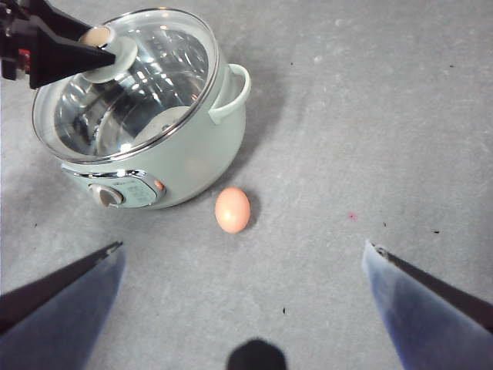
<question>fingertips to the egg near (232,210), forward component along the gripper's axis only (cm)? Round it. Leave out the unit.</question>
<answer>25</answer>
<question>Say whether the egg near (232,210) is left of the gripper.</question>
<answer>Yes.</answer>
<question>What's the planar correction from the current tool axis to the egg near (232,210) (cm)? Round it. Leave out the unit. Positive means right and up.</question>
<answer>-2, -11</answer>
